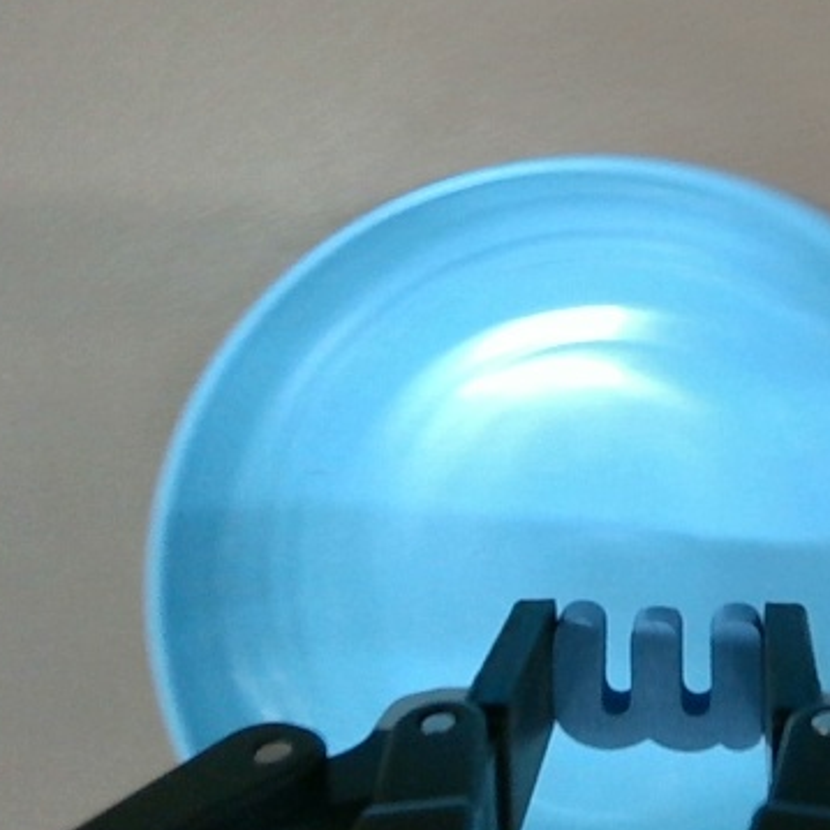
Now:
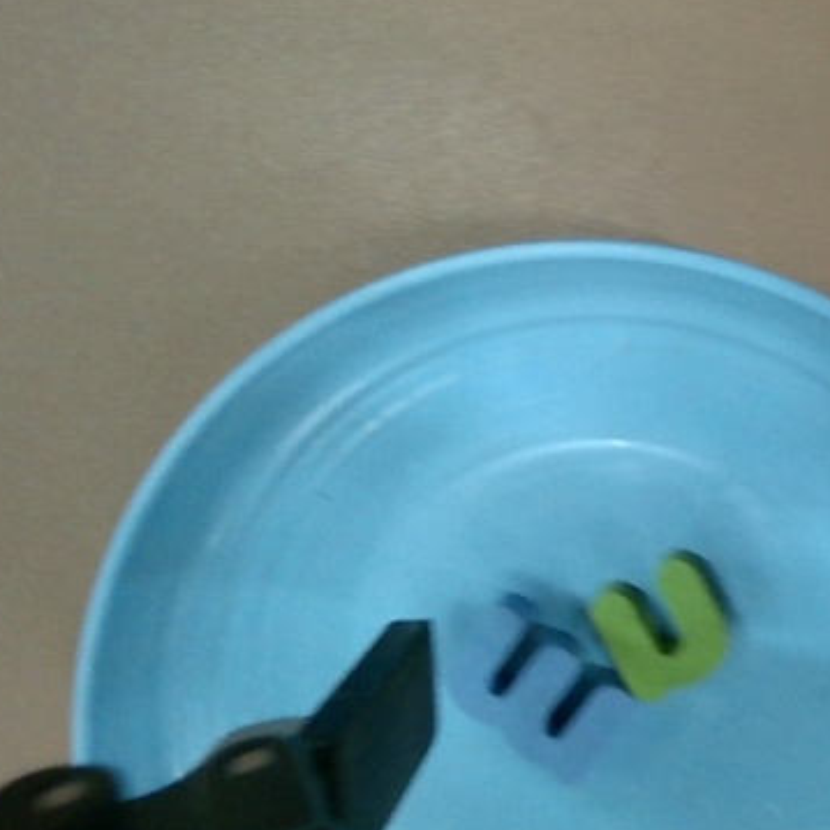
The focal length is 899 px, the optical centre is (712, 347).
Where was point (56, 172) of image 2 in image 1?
[25, 277]
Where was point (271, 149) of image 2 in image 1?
[189, 202]
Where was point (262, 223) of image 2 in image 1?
[200, 265]
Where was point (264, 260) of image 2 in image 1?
[211, 295]
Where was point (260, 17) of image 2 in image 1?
[148, 98]
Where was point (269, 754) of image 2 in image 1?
on the gripper
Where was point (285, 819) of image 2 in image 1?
on the gripper
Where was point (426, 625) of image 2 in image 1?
on the gripper
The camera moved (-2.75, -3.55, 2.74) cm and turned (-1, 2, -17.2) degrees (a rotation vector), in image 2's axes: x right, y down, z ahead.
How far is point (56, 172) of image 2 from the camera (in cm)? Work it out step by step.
Same point in image 1: (25, 277)
Lens distortion: too large to triangulate
Depth by eye ≈ 19.0 cm
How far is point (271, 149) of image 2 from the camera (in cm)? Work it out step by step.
Same point in image 1: (189, 202)
Lens distortion: small
Without the rotation = (189, 202) rotated by (1, -2, 17.2) degrees = (215, 26)
Parallax in y = 26 − 149 = -123 px
Pixels from centre = 26 − 347 = -321 px
Depth = (focal length × move down − pixels from centre × move ahead) ÷ parallax = (899 × (-3.55) − (-321) × 2.74) ÷ (-123) = (-3191.45 − (-879.54)) ÷ (-123) = -2311.91 ÷ (-123) = 18.8 cm
